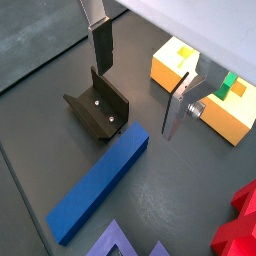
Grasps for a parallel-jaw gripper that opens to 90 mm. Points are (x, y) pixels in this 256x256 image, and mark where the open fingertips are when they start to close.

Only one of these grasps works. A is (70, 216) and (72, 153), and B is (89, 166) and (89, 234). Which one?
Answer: B

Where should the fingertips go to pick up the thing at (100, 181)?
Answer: [[92, 164], [118, 195]]

